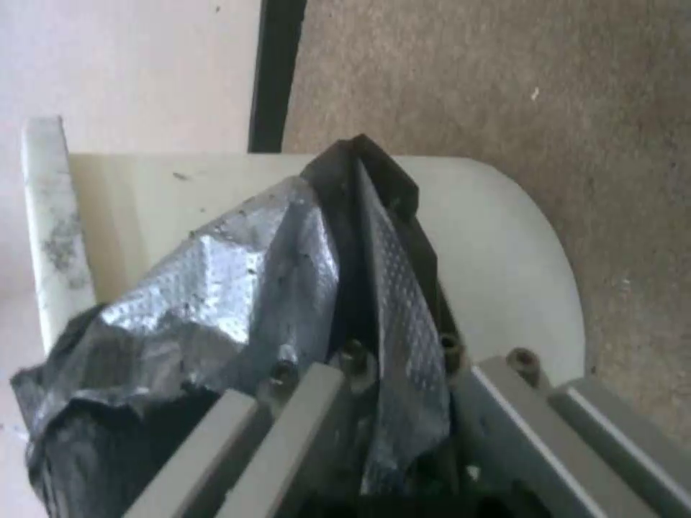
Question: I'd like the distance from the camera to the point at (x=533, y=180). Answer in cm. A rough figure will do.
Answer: 25

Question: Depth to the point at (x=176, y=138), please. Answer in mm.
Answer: 439

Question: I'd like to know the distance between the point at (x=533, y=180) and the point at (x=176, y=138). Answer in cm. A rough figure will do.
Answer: 40

